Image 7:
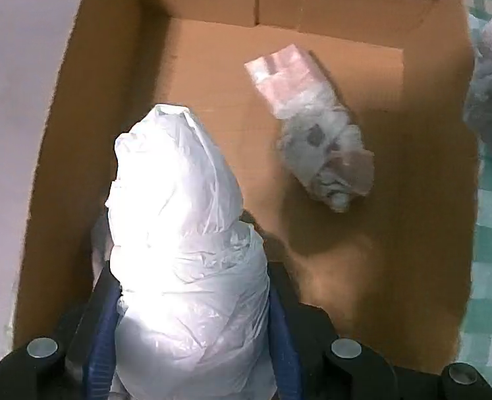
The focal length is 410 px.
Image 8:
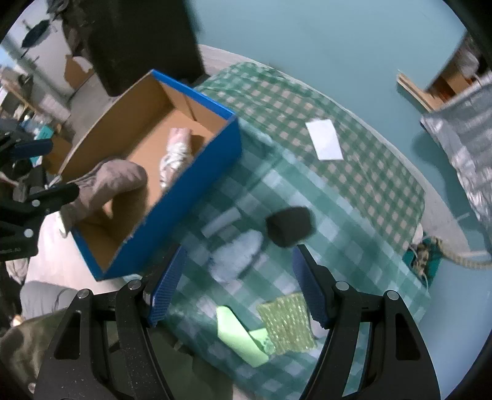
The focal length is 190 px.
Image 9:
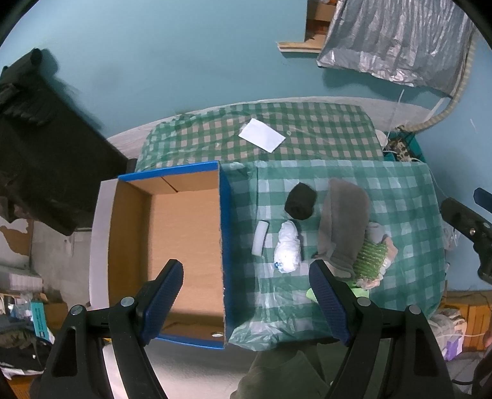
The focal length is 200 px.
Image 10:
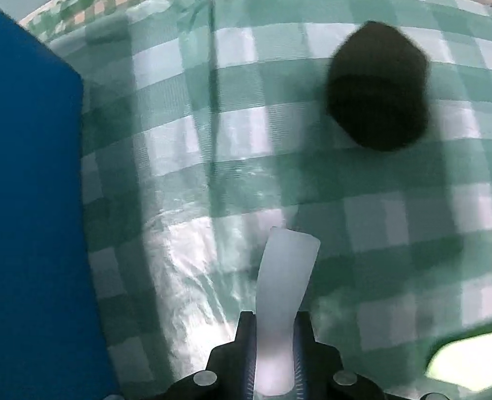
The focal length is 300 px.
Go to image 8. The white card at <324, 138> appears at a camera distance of six hundred seventy-eight millimetres.
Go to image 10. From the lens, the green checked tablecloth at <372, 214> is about one hundred fifty-eight millimetres away.
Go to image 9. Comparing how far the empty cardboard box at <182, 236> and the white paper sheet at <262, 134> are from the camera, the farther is the white paper sheet.
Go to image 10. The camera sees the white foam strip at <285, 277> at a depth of one hundred seventeen millimetres.
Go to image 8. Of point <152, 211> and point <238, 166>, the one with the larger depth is point <238, 166>.
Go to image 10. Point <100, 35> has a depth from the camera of one hundred eighty-two millimetres.
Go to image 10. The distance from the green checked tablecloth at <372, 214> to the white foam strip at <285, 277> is seventy-two millimetres.
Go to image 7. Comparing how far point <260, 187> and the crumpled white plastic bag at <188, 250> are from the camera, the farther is point <260, 187>.
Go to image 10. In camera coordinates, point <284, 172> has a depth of one hundred sixty-three millimetres.
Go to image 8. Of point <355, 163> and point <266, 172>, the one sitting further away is point <355, 163>.
